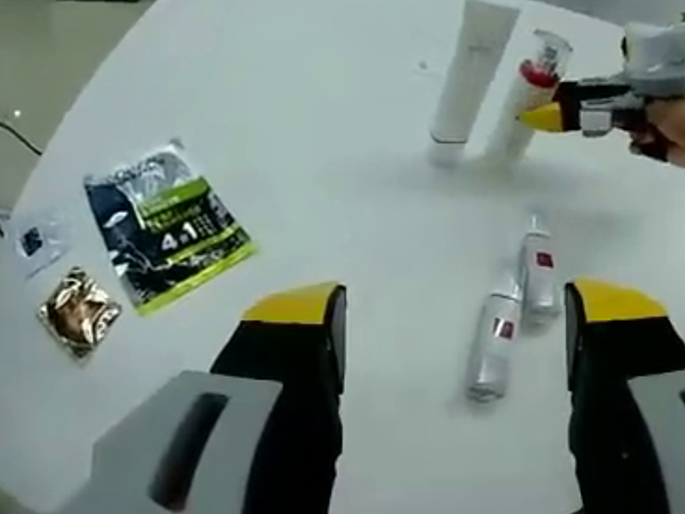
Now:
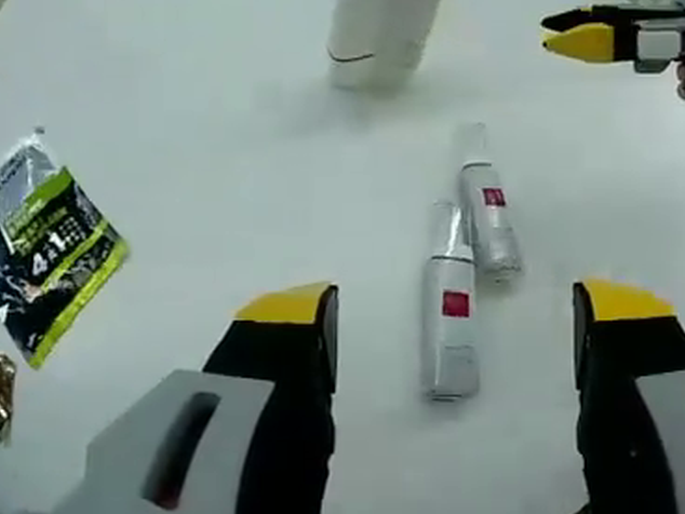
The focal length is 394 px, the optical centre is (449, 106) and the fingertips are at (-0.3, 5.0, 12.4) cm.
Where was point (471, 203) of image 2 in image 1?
[527, 262]
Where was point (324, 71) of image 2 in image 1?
[424, 146]
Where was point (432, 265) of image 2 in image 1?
[490, 301]
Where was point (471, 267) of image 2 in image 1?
[520, 306]
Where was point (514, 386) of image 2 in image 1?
[541, 396]
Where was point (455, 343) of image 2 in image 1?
[495, 356]
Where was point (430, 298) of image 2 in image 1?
[484, 325]
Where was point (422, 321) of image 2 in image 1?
[475, 340]
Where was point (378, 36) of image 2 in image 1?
[473, 127]
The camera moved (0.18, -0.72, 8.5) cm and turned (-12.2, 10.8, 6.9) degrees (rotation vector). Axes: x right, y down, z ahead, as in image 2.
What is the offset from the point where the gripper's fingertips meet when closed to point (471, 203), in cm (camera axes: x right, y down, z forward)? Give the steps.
Match in image 1: (527, 262)
Lens distortion: too large to triangulate
Depth by eye ≈ 26.3 cm
Right of the camera = (x − centre x) × depth ÷ focal length = (471 − 449) × 26.3 ÷ 394 = 1.5 cm
Down from the camera = (y − centre y) × depth ÷ focal length = (203 − 106) × 26.3 ÷ 394 = 6.5 cm
From the fingertips = (right, down, depth) − fingertips = (1.5, 6.5, 26.3) − (-0.3, 5.0, 12.4) = (1.8, 1.5, 13.9) cm
Between the fingers? no
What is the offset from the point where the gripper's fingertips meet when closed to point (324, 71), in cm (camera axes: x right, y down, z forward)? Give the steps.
Match in image 1: (424, 146)
Lens distortion: too large to triangulate
Depth by eye ≈ 34.6 cm
Right of the camera ≈ -11.4 cm
Down from the camera ≈ -3.2 cm
From the fingertips = (right, down, depth) − fingertips = (-11.4, -3.2, 34.6) − (-0.3, 5.0, 12.4) = (-11.1, -8.2, 22.2) cm
Between the fingers? no
